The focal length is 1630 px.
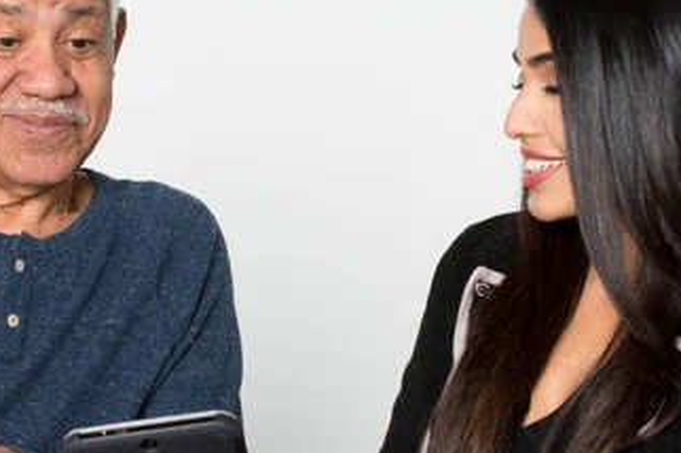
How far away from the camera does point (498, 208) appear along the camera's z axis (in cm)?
415

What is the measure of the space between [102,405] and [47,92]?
510 millimetres

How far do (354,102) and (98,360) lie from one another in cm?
166

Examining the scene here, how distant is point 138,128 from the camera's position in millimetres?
4121

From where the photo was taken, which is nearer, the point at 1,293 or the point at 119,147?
the point at 1,293

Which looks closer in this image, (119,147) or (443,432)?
(443,432)

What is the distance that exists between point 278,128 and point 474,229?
1412 mm

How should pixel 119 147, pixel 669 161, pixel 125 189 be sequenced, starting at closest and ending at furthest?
pixel 669 161, pixel 125 189, pixel 119 147

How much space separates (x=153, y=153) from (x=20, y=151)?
1.52m

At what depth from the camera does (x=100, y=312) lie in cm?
266

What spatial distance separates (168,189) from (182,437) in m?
1.13

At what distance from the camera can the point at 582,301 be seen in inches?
102

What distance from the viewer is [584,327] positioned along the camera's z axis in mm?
2544

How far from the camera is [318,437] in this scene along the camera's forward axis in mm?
4224

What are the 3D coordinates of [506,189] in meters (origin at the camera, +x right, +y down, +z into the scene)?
(0.42, -0.09, 4.14)

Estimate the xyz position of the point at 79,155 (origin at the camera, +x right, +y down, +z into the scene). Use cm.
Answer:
(-43, -12, 265)

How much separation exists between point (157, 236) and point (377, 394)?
1.57 m

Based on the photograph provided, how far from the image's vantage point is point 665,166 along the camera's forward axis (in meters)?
2.31

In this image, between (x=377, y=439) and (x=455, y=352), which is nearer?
(x=455, y=352)

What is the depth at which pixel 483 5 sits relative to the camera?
163 inches

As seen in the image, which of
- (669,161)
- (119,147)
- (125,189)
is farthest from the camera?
(119,147)

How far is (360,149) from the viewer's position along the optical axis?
13.6 feet

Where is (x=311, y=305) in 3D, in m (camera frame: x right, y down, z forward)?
(-0.07, 0.20, 4.17)
